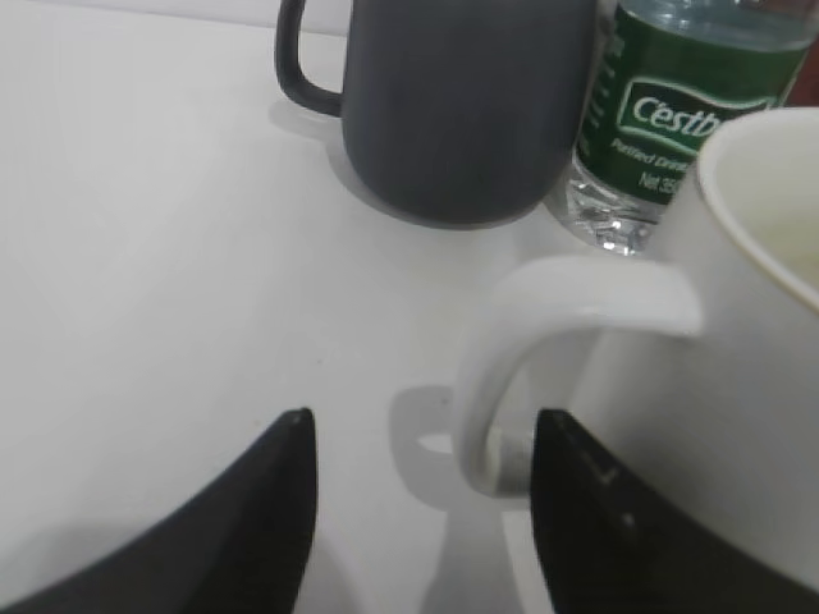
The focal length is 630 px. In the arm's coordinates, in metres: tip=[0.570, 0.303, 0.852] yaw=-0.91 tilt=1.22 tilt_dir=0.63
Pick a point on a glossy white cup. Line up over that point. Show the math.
Glossy white cup: at (717, 384)
Where the gripper would land: (407, 531)
Gap right in the image ≈ 0.040 m
Gap up in the image ≈ -0.009 m (measured parallel to the ground, though from here the point appears above the landing spot)
Image right, in the arm's axes = (cos(yaw), sin(yaw)) = (cos(-0.91), sin(-0.91)) = (0.614, -0.790)
Image up, in the arm's axes = (-sin(yaw), cos(yaw)) = (0.790, 0.614)
Move = gap right × image right + gap up × image up = 0.040 × (0.614, -0.790) + (-0.009) × (0.790, 0.614) = (0.017, -0.037) m
Target = tip + move = (0.570, 0.303) + (0.017, -0.037) = (0.587, 0.266) m
Distance to move = √(0.017² + (-0.037)²) = 0.041 m
Lined up before the move (within 0.02 m)? 0.041 ≥ 0.02, so no
